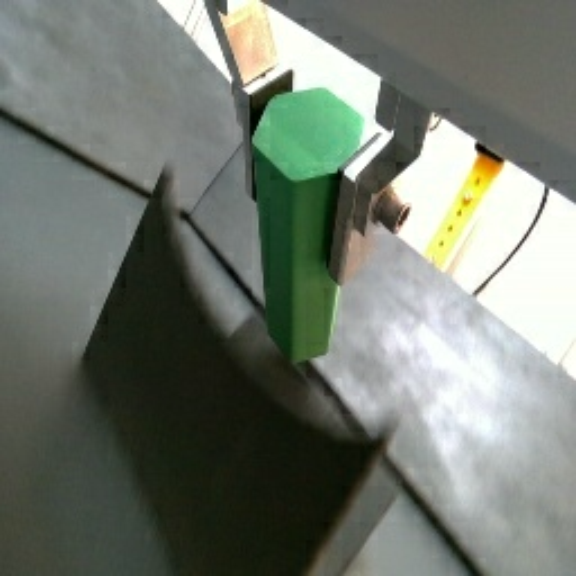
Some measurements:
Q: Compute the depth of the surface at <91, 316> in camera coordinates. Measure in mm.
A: About 185 mm from the camera.
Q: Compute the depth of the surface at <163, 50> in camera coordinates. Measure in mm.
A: About 461 mm from the camera.
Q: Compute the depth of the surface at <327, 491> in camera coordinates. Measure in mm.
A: About 92 mm from the camera.
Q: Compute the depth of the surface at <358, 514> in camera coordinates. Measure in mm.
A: About 170 mm from the camera.
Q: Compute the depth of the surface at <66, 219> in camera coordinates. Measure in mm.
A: About 248 mm from the camera.
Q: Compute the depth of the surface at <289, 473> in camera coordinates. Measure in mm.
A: About 98 mm from the camera.
